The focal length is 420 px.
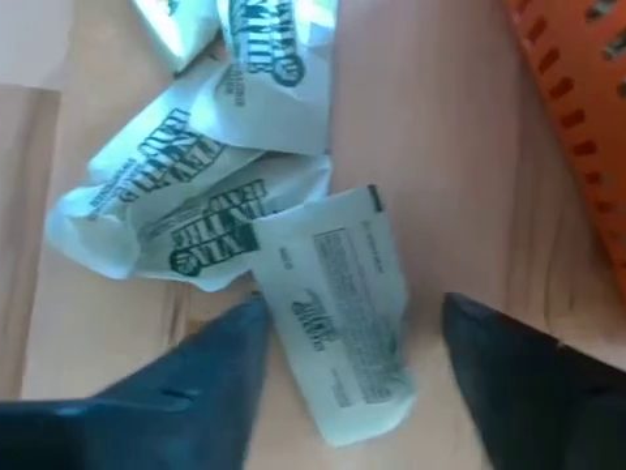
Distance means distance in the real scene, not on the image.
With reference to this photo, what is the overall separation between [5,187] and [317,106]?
0.084 meters

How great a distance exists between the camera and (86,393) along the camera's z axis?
0.359 ft

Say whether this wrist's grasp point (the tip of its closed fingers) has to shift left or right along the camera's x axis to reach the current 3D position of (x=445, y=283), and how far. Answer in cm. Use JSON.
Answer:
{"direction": "right", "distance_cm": 2.0}

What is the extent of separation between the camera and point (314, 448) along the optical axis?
10.5cm

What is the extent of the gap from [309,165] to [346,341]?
0.136 ft

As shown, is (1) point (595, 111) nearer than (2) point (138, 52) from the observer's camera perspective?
Yes

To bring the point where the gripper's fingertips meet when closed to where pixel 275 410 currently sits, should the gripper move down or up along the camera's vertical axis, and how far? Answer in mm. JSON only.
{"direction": "down", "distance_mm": 25}

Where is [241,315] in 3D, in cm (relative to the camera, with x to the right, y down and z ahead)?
(-1.5, 1.7, 9.1)

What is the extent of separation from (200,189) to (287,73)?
3.4cm

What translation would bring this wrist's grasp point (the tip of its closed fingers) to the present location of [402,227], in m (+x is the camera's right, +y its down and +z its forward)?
(0.009, -0.021, -0.005)

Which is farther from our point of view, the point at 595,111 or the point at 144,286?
the point at 144,286

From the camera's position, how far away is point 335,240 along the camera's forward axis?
0.091 m

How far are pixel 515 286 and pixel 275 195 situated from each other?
0.062 metres

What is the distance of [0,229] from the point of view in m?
0.111

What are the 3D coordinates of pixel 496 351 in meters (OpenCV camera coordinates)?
(0.035, 0.022, 0.079)

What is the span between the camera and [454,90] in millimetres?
103

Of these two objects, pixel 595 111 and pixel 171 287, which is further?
pixel 171 287

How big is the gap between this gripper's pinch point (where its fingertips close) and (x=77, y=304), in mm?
73

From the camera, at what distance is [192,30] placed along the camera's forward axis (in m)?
0.101

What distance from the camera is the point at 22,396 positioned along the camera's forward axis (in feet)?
0.364

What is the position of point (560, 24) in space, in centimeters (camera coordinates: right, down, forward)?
(5.2, -4.4, 8.7)

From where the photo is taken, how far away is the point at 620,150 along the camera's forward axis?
0.274ft

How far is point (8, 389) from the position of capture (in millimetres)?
111

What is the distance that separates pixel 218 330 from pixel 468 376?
0.054 meters

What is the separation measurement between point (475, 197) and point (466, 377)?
0.042 meters
